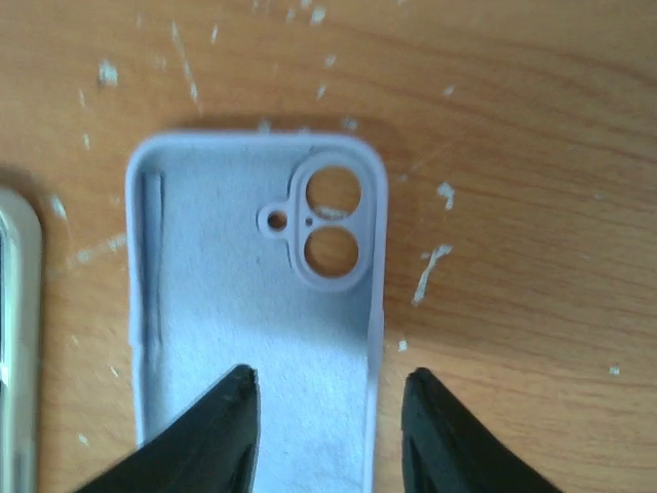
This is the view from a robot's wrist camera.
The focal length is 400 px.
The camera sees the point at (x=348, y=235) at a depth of 12.2 centimetres.
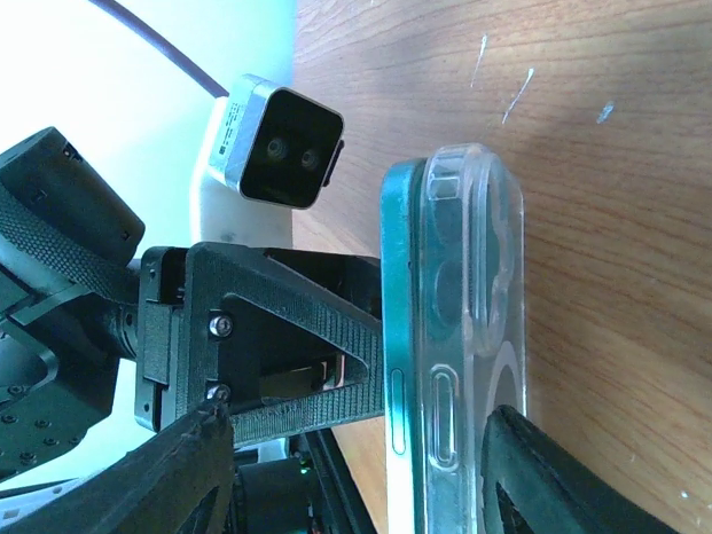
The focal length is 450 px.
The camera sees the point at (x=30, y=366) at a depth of 20.6 centimetres.
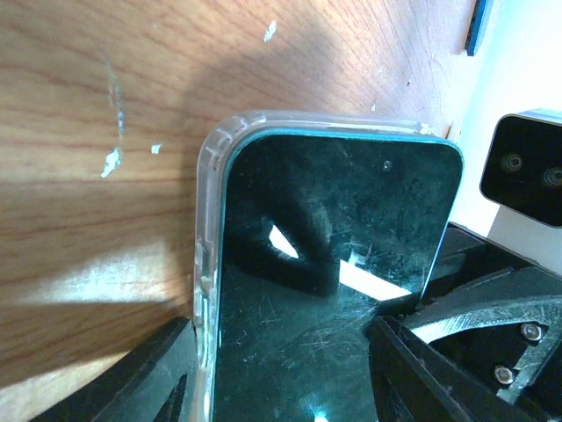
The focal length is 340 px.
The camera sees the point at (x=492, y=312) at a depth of 12.1 centimetres.
